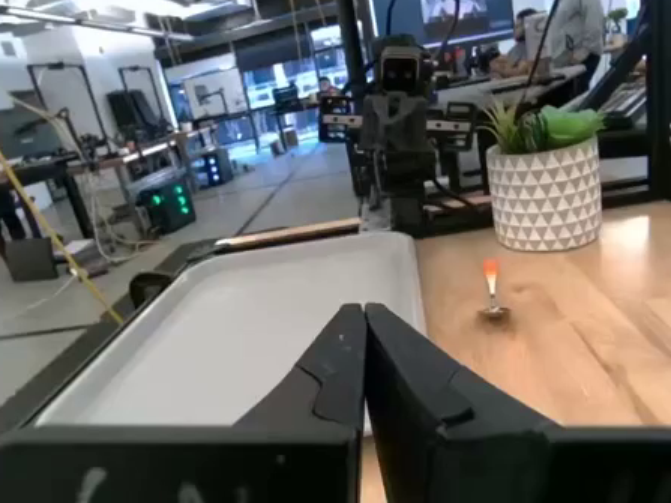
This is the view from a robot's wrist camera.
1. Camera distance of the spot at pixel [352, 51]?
1018mm
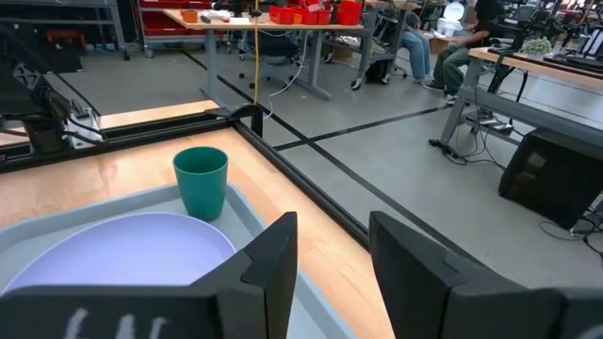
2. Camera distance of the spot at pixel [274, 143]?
2405mm
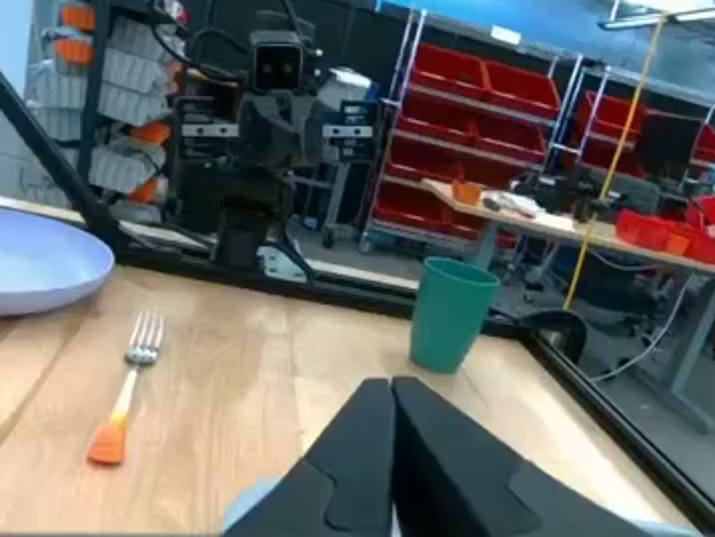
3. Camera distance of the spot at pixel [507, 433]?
562mm
